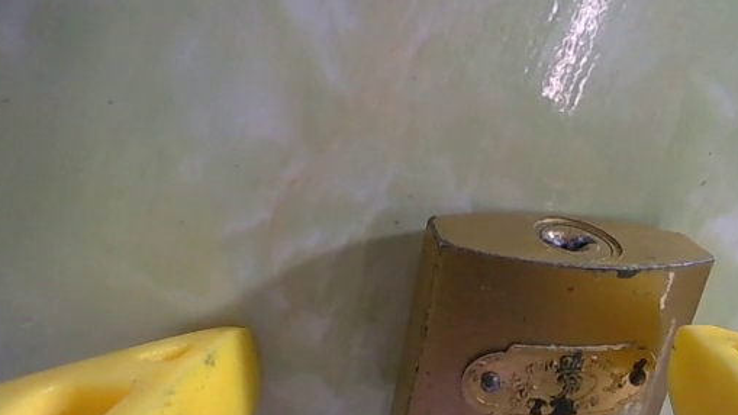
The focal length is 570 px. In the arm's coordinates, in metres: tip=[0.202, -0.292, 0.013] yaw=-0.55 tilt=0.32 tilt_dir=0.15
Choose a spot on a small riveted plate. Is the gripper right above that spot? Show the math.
Small riveted plate: at (527, 382)
Going straight down, the gripper lands at: (460, 317)
Offset right in the picture ≈ 0.008 m
Offset up in the picture ≈ -0.003 m
Picture right, in the arm's axes = (cos(yaw), sin(yaw)) = (cos(-0.55), sin(-0.55)) = (0.853, -0.523)
Picture up, in the arm's axes = (-sin(yaw), cos(yaw)) = (0.523, 0.853)
Move = offset right * picture right + offset up * picture up = 0.008 * (0.853, -0.523) + (-0.003) * (0.523, 0.853) = (0.005, -0.007) m
Goal = tip + move = (0.202, -0.292) + (0.005, -0.007) = (0.207, -0.299) m
Distance to move = sqrt(0.005^2 + (-0.007)^2) = 0.009 m
Lined up (within 0.02 m)? 0.009 < 0.02, so yes
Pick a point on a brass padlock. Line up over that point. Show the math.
Brass padlock: at (545, 319)
Going straight down, the gripper lands at: (460, 317)
Offset right in the picture ≈ 0.010 m
Offset up in the picture ≈ 0.007 m
Picture right, in the arm's axes = (cos(yaw), sin(yaw)) = (cos(-0.55), sin(-0.55)) = (0.853, -0.523)
Picture up, in the arm's axes = (-sin(yaw), cos(yaw)) = (0.523, 0.853)
Move = offset right * picture right + offset up * picture up = 0.010 * (0.853, -0.523) + 0.007 * (0.523, 0.853) = (0.012, 0.001) m
Goal = tip + move = (0.202, -0.292) + (0.012, 0.001) = (0.214, -0.291) m
Distance to move = sqrt(0.012^2 + 0.001^2) = 0.012 m
Already lined up (within 0.02 m)? 0.012 < 0.02, so yes
